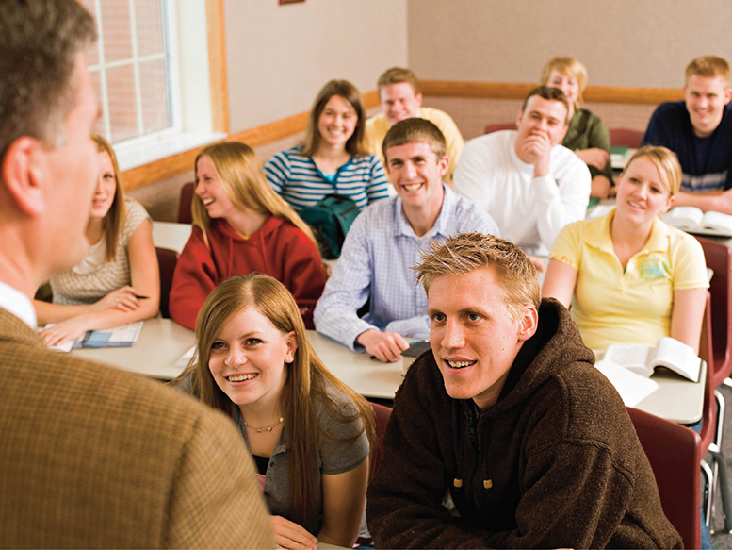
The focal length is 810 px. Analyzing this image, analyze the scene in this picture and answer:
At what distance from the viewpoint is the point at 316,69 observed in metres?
5.95

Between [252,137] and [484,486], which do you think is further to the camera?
[252,137]

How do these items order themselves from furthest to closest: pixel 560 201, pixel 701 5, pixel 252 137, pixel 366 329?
pixel 701 5
pixel 252 137
pixel 560 201
pixel 366 329

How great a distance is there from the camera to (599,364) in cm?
238

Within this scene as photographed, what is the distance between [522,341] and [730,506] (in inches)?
64.5

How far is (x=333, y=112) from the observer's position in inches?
165

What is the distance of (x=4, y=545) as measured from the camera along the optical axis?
0.59 m

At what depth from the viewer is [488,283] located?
1.64m

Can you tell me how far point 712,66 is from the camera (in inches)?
158

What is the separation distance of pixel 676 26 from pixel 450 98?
6.66ft

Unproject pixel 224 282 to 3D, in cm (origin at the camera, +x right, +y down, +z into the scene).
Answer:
(-35, 2, 198)

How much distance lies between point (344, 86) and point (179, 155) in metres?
1.04

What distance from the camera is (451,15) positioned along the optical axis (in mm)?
7309

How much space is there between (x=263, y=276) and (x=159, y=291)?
117 cm

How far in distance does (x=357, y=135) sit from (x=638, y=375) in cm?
239

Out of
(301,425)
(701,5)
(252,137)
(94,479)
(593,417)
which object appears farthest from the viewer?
(701,5)

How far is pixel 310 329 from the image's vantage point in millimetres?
2966

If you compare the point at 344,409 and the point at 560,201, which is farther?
the point at 560,201

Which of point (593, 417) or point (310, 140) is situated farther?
point (310, 140)

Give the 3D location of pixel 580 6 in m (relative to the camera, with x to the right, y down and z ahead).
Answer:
(1.84, -2.29, 6.90)

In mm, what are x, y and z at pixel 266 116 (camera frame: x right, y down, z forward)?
(-672, -1065, 5445)

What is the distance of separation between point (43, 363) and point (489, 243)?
47.1 inches

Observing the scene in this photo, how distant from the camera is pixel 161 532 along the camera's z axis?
587mm
